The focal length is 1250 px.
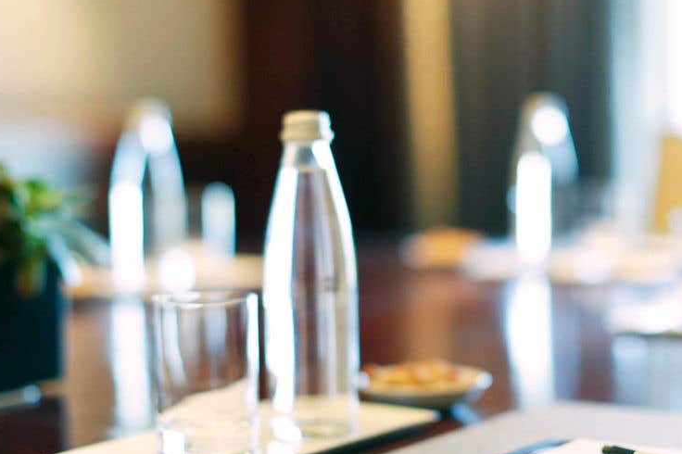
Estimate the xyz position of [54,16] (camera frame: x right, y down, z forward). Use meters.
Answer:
(-1.01, -0.74, 4.46)

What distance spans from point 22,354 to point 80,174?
10.3ft

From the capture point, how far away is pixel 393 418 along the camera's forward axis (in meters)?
1.01

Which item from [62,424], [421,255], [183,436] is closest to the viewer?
[183,436]

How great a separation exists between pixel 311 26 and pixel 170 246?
10.1ft

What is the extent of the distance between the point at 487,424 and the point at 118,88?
391 cm

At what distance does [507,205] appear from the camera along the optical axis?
450cm

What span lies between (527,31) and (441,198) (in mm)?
733

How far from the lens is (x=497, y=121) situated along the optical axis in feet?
14.7

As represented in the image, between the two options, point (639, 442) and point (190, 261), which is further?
point (190, 261)

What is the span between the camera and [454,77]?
457cm

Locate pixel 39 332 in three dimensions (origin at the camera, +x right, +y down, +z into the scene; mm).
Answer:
(-287, 100, 1200)

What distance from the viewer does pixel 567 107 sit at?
4.30 meters

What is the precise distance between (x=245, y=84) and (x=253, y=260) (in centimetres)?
298

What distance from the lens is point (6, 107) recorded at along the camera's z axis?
424 cm

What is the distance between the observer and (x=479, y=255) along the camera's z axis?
2.28 meters

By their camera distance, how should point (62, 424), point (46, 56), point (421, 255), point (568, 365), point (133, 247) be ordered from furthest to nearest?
point (46, 56) → point (421, 255) → point (133, 247) → point (568, 365) → point (62, 424)

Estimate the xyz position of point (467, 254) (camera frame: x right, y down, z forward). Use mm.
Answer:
(235, 51, 2315)

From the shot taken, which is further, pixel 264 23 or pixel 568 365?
pixel 264 23

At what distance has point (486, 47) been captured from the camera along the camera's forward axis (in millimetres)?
4458

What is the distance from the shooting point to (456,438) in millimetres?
949

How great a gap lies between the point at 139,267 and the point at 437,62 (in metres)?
2.78

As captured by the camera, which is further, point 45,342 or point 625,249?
point 625,249
